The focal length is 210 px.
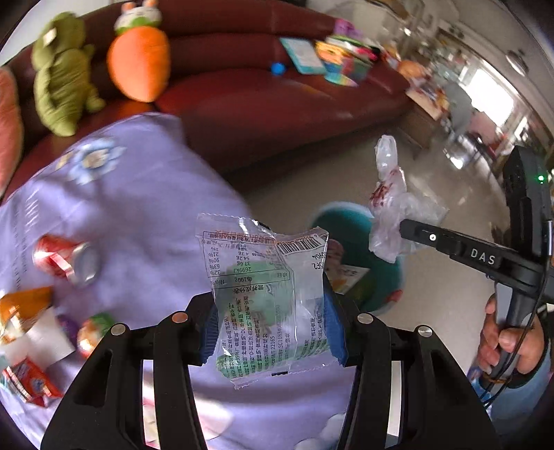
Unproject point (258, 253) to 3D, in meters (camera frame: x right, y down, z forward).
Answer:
(-0.009, 0.014, 0.103)

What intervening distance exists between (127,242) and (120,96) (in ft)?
2.369

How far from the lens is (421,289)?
86.6 cm

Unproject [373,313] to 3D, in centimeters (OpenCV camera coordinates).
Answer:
(16.6, 15.0, 31.8)

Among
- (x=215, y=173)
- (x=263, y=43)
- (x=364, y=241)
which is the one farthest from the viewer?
(x=263, y=43)

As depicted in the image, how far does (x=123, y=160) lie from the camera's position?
30.2 cm

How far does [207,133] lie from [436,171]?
2.097 m

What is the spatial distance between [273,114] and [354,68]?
943 millimetres

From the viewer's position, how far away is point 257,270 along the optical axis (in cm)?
9.9

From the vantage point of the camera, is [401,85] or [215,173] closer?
[215,173]

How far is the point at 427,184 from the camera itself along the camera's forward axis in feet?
4.675

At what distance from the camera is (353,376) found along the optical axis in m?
0.197

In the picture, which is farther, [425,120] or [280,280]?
[425,120]

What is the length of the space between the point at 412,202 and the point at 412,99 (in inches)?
65.35

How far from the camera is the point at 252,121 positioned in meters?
0.574

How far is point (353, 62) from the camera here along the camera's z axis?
1.004m

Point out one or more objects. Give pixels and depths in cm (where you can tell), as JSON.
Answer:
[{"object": "bin", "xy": [391, 277], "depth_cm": 39.1}, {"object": "purple tablecloth", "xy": [137, 207], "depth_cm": 25.6}, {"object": "clear printed snack wrapper", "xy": [266, 297]}, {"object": "red can", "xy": [65, 260]}]

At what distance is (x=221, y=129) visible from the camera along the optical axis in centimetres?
52.6
